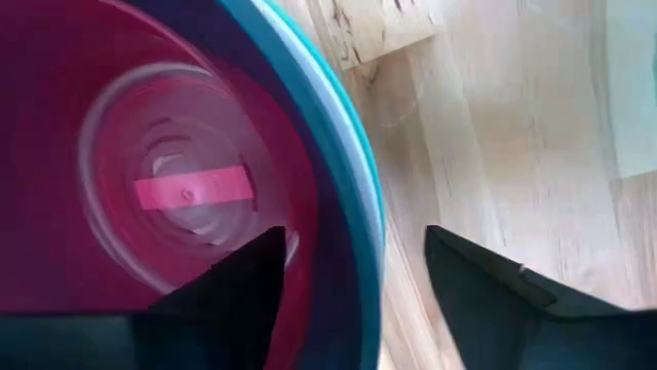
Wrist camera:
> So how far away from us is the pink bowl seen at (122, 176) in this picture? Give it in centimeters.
About 15 cm.
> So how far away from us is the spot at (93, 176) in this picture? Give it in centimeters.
About 15 cm.
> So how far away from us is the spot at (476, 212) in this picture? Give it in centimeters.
About 15 cm.
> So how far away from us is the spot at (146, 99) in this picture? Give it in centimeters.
About 14 cm.
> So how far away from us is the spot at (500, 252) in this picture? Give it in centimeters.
About 15 cm.
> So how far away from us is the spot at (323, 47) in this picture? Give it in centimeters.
About 14 cm.
